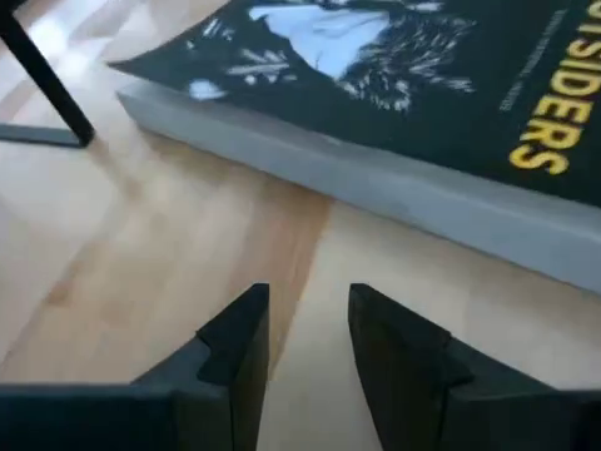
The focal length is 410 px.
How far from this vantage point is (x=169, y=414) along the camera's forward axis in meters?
0.034

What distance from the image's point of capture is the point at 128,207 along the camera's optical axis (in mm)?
163

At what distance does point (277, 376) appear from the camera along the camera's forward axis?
111 mm

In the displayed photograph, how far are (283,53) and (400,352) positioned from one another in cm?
13.6

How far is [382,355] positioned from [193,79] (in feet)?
0.430

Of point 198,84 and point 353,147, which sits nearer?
point 353,147

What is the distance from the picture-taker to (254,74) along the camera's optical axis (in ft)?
0.524

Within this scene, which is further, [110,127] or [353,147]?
[110,127]

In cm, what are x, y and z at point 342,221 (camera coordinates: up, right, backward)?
(0.1, 1.4, -13.9)

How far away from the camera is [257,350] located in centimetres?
7.8

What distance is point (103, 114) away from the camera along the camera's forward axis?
0.209m

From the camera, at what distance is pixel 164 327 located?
0.126 metres

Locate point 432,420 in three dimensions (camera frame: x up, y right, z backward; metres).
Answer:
(-0.030, 0.020, -0.063)

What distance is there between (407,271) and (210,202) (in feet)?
0.253

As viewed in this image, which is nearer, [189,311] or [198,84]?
[189,311]

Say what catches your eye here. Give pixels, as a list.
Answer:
- book (470,87)

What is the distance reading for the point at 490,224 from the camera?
11.5 cm
